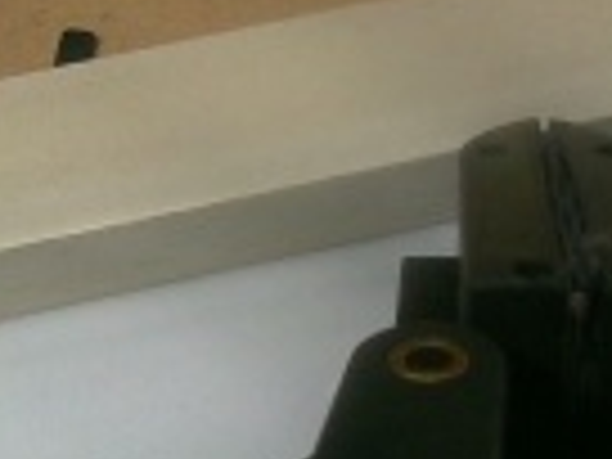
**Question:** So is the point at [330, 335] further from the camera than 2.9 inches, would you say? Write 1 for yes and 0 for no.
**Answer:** 1

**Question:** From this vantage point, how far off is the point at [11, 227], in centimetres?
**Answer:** It's 11.2 centimetres away.

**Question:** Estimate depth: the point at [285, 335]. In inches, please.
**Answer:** It's 4.8 inches away.

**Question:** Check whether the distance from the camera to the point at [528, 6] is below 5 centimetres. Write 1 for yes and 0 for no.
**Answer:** 0

